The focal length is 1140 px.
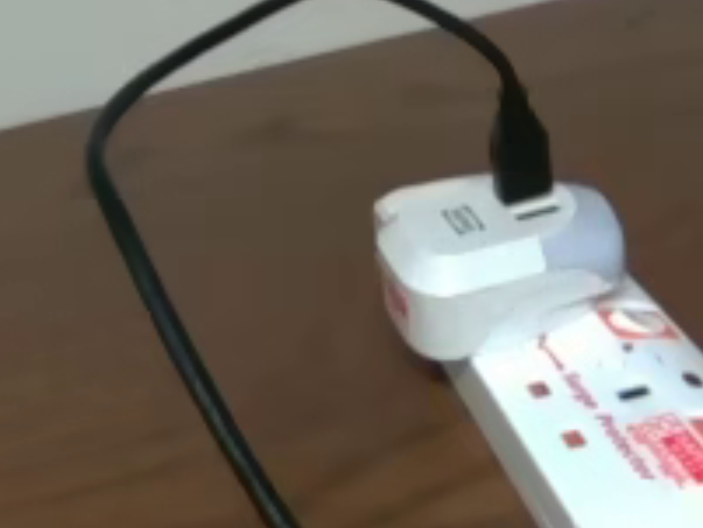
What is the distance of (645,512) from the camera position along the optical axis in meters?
0.294

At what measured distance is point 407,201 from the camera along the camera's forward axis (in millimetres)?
371

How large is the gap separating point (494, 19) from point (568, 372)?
0.342 m

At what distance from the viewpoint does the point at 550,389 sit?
1.101 ft

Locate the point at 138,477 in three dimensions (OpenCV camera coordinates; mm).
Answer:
(-68, 68, 354)

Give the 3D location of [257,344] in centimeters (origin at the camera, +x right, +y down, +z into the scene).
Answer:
(-3.5, 2.9, 40.6)

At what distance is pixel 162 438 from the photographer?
0.368m

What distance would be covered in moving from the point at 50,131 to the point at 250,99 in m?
0.108

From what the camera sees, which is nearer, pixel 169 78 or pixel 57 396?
pixel 57 396

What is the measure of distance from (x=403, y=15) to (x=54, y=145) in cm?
20.5

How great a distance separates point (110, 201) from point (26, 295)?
7.3 centimetres

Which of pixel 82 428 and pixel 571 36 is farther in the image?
pixel 571 36

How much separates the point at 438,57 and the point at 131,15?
0.528 ft

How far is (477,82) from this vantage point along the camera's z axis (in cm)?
56.5

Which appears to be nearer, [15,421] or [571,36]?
[15,421]

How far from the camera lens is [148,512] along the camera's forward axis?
13.39 inches

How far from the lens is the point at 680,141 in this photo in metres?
0.500

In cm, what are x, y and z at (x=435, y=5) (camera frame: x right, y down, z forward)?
(4.3, -14.1, 63.9)

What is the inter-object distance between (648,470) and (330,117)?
0.290 metres

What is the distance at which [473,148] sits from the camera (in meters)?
0.510

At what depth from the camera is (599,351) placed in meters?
0.347
